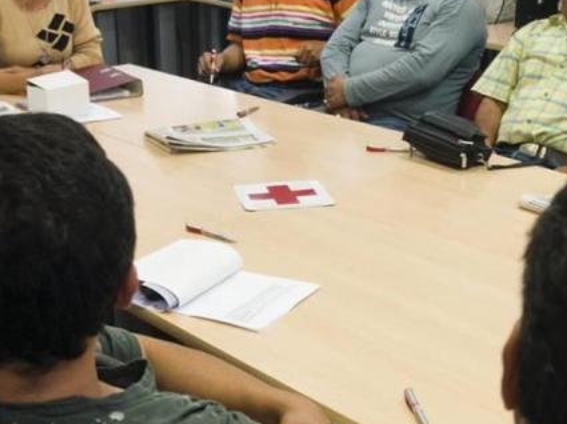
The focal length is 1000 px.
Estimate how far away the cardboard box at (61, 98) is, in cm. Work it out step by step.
Endpoints: (25, 95), (90, 95)
Physical size ~ 20.1 cm
Size in the image = 90 - 25 = 65 px
Distance = focal length * physical size / size in the image = 1000 * 20.1 / 65 = 309.2 cm
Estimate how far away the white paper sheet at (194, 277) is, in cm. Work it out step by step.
Endpoints: (135, 301), (238, 251)
Physical size ~ 22.1 cm
Size in the image = sqrt((238 - 135)**2 + (301 - 251)**2) = 114 px
Distance = focal length * physical size / size in the image = 1000 * 22.1 / 114 = 193.9 cm
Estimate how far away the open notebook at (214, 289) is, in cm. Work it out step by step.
Endpoints: (136, 260), (308, 297)
Physical size ~ 32.9 cm
Size in the image = sqrt((308 - 136)**2 + (297 - 260)**2) = 176 px
Distance = focal length * physical size / size in the image = 1000 * 32.9 / 176 = 186.9 cm
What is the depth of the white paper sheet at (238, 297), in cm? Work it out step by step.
Endpoints: (176, 312), (318, 286)
Physical size ~ 26.7 cm
Size in the image = sqrt((318 - 176)**2 + (312 - 286)**2) = 144 px
Distance = focal length * physical size / size in the image = 1000 * 26.7 / 144 = 185.4 cm
